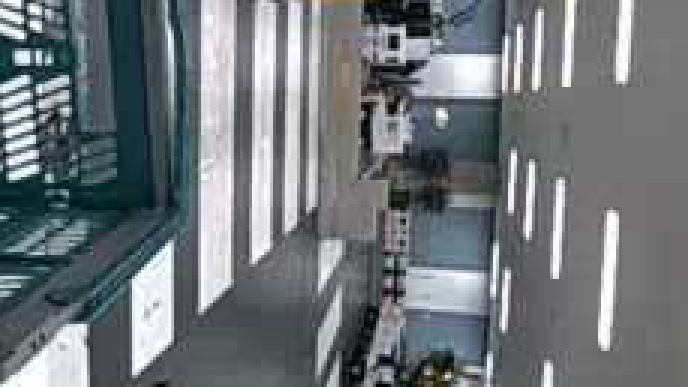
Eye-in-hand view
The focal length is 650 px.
Prompt: Which lies at a shorter distance from the camera: the spot at (464, 277) or the spot at (656, 16)? Answer in a sentence.
Response: The nearer one is the spot at (656, 16).

Prompt: How far back from the spot at (238, 226) is the spot at (467, 130) along the optical axis? Tell me briefly.
Response: 10.40m farther.

Prompt: Estimate, in the real 3D scene, the distance from the spot at (521, 163) to the spot at (467, 130). Tell me briefly.
Response: Just about 2.71m.

Prompt: What's the z-distance of the spot at (277, 304) from the camera? Tell me briefly.
Response: Close to 4.91m.

Prompt: What's the length of the vector from the spot at (398, 61) to the spot at (238, 226)? Answer in a sentence.
Response: The distance is about 5.79m.

Prompt: If you stretched a string from the spot at (656, 16) straight to the spot at (464, 277), how long would it be? Answer in a sentence.
Response: It comes to 9.90m.

